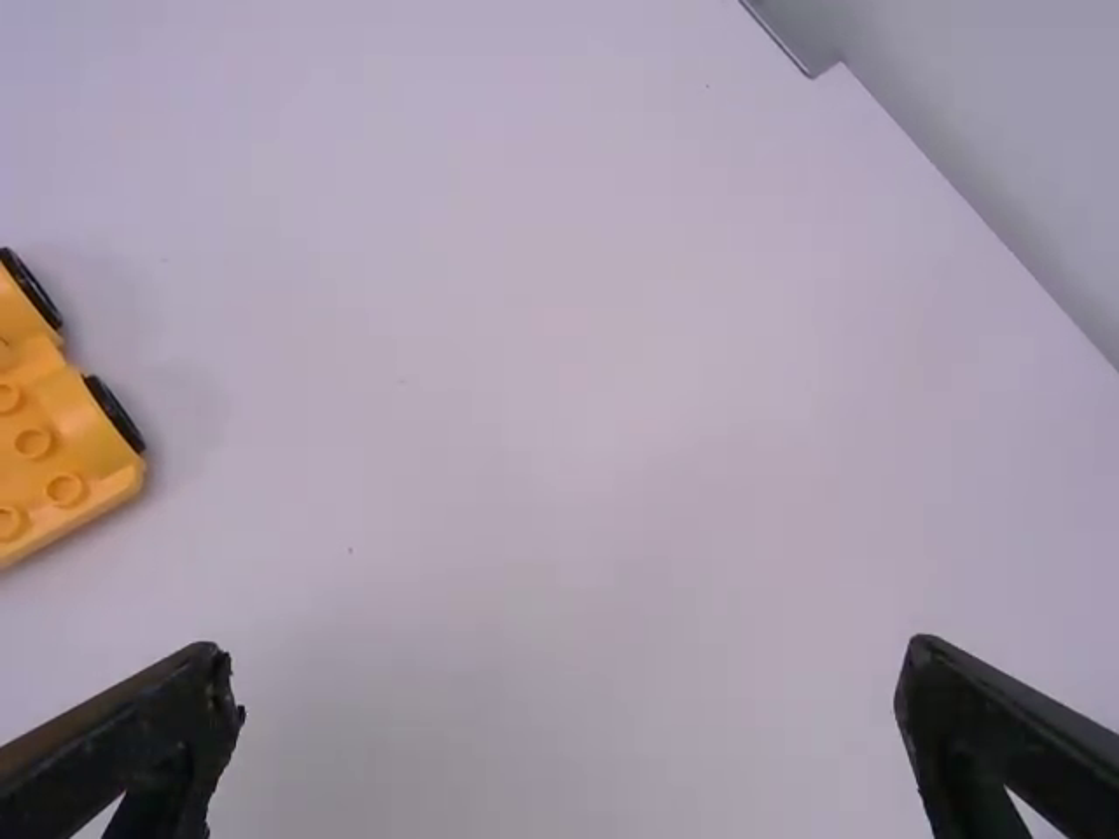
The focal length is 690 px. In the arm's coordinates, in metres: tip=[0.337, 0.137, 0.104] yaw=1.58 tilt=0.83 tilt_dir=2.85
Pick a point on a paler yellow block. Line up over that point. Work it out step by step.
Paler yellow block: at (72, 446)
Going straight down, the gripper lands at: (437, 669)
Offset right in the picture ≈ -0.105 m
Offset up in the picture ≈ 0.059 m
Picture right, in the arm's axes = (cos(yaw), sin(yaw)) = (cos(1.58), sin(1.58)) = (-0.009, 1.000)
Picture up, in the arm's axes = (-sin(yaw), cos(yaw)) = (-1.000, -0.009)
Move = offset right * picture right + offset up * picture up = -0.105 * (-0.009, 1.000) + 0.059 * (-1.000, -0.009) = (-0.058, -0.106) m
New position = tip + move = (0.337, 0.137) + (-0.058, -0.106) = (0.279, 0.031) m
Length of the move = sqrt((-0.058)^2 + (-0.106)^2) = 0.121 m
Lined up to begin with (within 0.02 m)? 0.121 >= 0.02, so no
